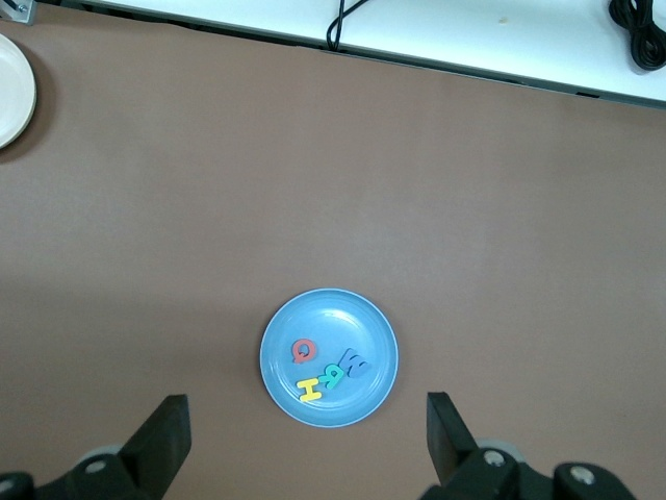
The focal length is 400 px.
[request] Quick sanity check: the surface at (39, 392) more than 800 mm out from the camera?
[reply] No
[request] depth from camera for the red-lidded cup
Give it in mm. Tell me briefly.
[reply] I don't see the red-lidded cup anywhere in the frame.
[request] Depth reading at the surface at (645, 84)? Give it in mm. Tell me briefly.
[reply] Depth: 637 mm.
